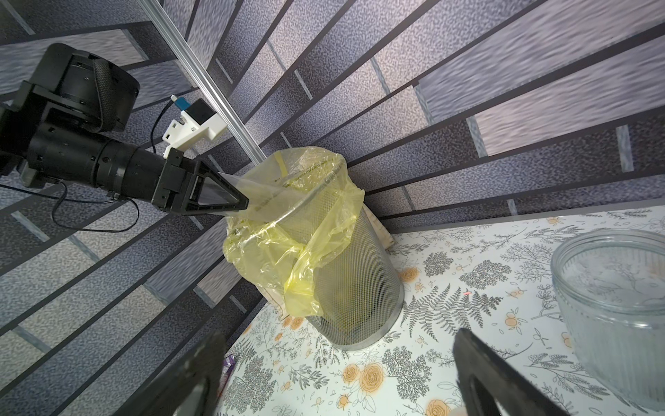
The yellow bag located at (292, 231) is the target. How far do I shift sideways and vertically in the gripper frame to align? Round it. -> 6 cm left, 7 cm down.
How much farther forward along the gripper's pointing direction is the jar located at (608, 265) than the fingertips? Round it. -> About 9 cm.
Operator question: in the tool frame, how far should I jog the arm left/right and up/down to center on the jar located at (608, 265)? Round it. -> 22 cm right, 4 cm down.
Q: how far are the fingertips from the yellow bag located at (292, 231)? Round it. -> About 22 cm.
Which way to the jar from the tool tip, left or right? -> Right.
